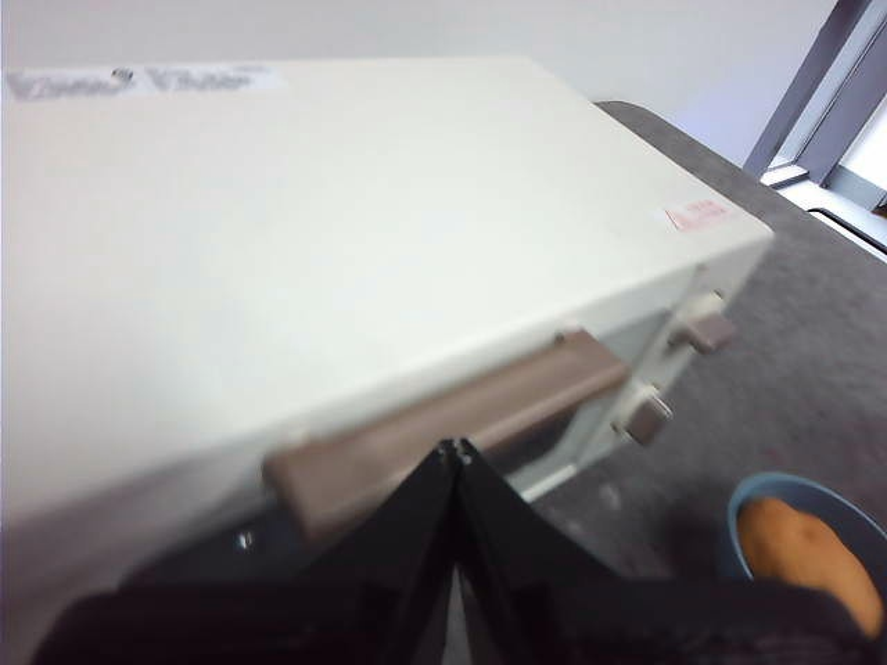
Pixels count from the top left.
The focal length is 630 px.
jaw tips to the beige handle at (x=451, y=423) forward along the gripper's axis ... 7.8 cm
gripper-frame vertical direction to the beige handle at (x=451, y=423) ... Down
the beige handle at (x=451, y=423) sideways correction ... Left: 0.2 cm
